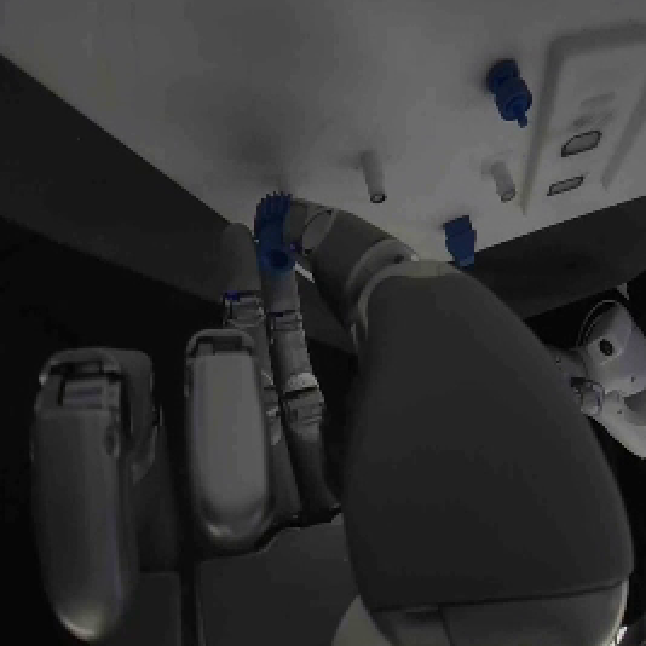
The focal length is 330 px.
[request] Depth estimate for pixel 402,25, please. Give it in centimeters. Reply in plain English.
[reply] About 8.6 cm from the camera.
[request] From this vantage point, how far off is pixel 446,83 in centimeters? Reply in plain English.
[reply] 10.7 cm from the camera.
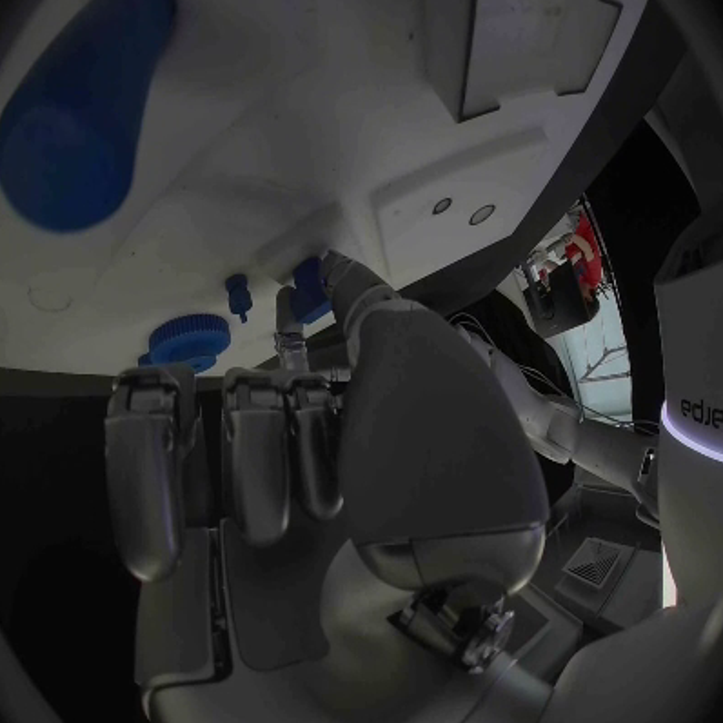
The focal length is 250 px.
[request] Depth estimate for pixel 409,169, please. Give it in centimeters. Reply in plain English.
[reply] About 10.6 cm from the camera.
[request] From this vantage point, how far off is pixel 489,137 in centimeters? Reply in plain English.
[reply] 9.7 cm from the camera.
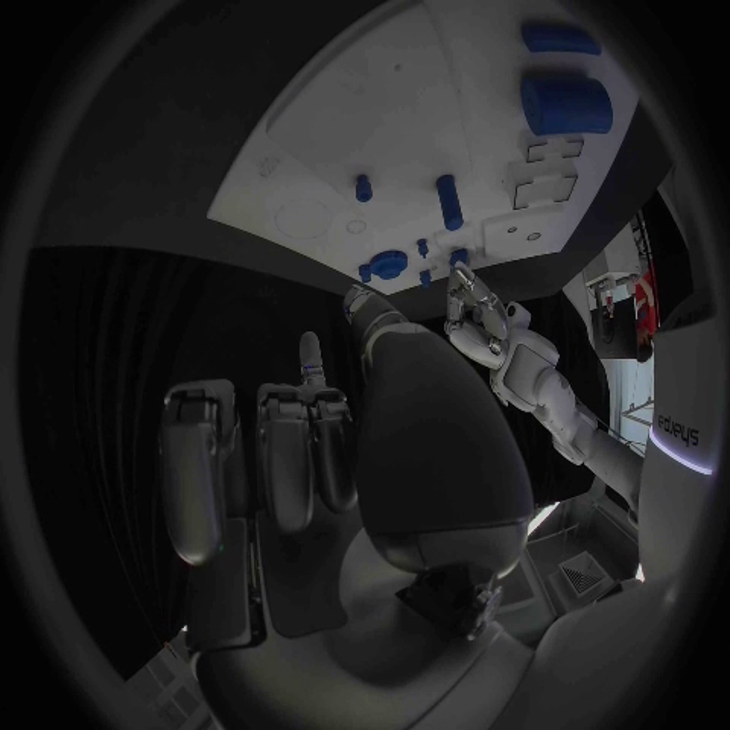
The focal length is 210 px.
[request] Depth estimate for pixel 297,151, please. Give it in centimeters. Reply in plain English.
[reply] About 10.7 cm from the camera.
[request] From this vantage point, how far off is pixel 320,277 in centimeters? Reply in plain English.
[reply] 35.3 cm from the camera.
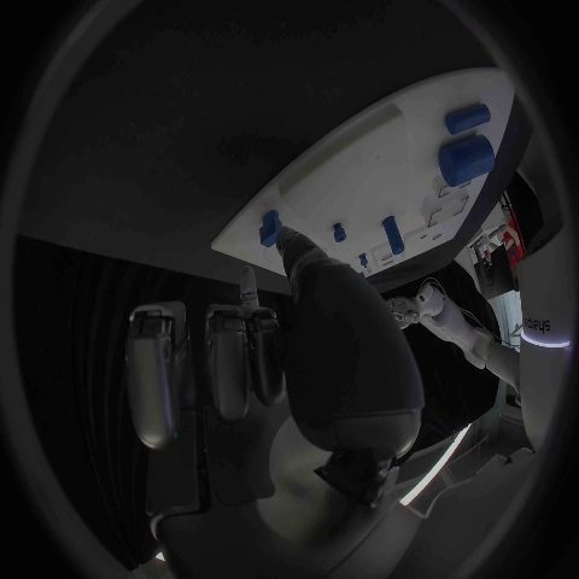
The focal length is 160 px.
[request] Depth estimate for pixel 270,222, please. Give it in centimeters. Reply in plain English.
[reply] About 15.6 cm from the camera.
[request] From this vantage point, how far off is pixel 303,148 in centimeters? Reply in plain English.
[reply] 11.4 cm from the camera.
